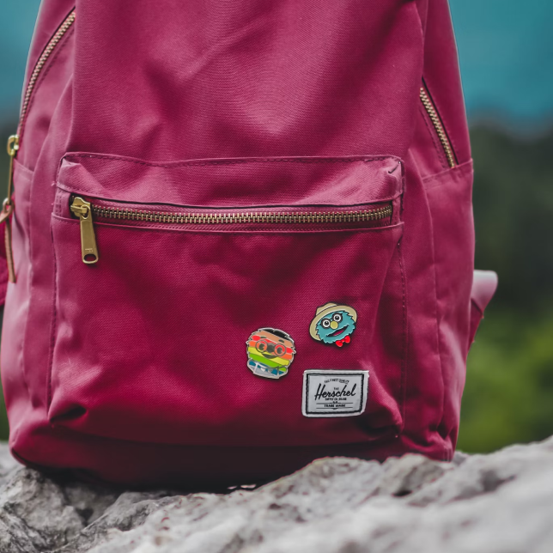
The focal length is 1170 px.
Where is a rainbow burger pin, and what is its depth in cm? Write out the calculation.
Position in the image: (270, 353)
Edge pixels: (268, 377), (272, 329)
Size in pixels = √((272 − 268)² + (377 − 329)²) = 48 px
Real size ≈ 3.0 cm
Depth = focal length × real size / size in pixels = 1170 × 3.0 / 48 = 73.1 cm
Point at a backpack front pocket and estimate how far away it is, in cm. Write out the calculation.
Position in the image: (229, 300)
Edge pixels: (57, 295), (402, 303)
Size in pixels = √((402 − 57)² + (303 − 295)²) = 345 px
Real size ≈ 21.6 cm
Depth = focal length × real size / size in pixels = 1170 × 21.6 / 345 = 73.3 cm
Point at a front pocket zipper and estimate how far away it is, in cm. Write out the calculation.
Position in the image: (219, 219)
Edge pixels: (80, 221), (391, 214)
Size in pixels = √((391 − 80)² + (221 − 214)²) = 311 px
Real size ≈ 19.5 cm
Depth = focal length × real size / size in pixels = 1170 × 19.5 / 311 = 73.4 cm
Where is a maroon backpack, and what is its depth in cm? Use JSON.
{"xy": [232, 170], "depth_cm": 75.1}
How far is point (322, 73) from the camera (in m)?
0.772
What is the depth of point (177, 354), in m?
0.729
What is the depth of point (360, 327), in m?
0.731
